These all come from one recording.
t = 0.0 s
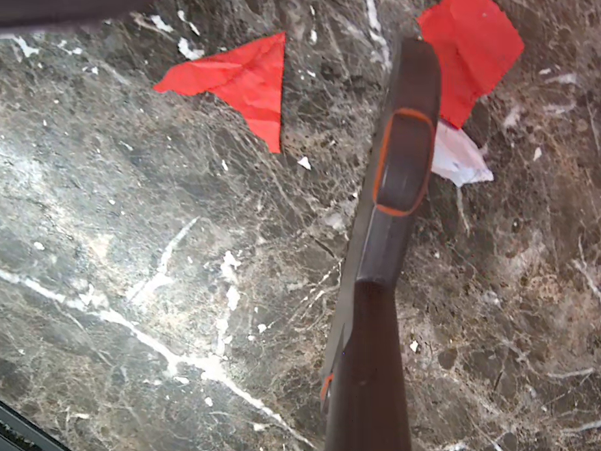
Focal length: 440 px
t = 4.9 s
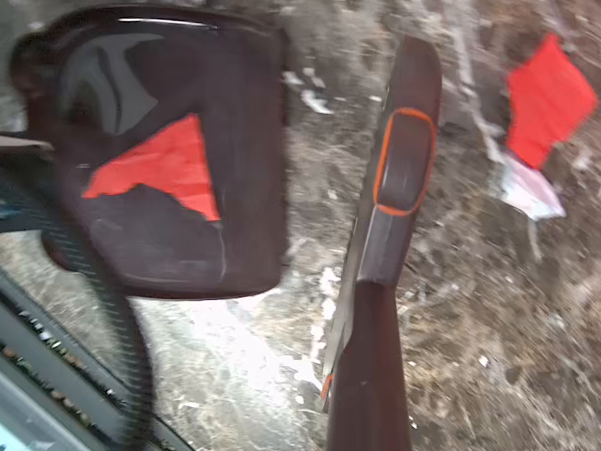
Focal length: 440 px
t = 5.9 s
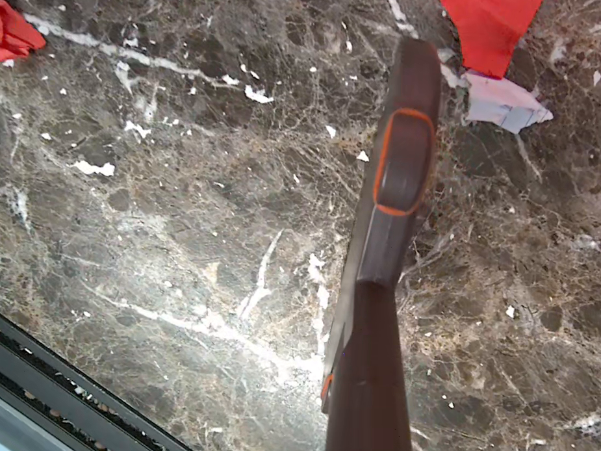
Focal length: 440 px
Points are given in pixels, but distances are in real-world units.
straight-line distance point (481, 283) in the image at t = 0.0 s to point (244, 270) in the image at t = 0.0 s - 0.173 m
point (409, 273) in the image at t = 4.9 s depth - 0.337 m
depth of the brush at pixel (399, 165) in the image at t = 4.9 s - 0.136 m
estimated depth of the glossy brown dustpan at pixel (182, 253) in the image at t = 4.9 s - 0.324 m
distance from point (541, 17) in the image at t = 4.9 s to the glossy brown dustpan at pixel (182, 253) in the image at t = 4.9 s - 0.301 m
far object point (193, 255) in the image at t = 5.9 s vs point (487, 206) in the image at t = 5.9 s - Point (193, 255) in the image at t = 5.9 s
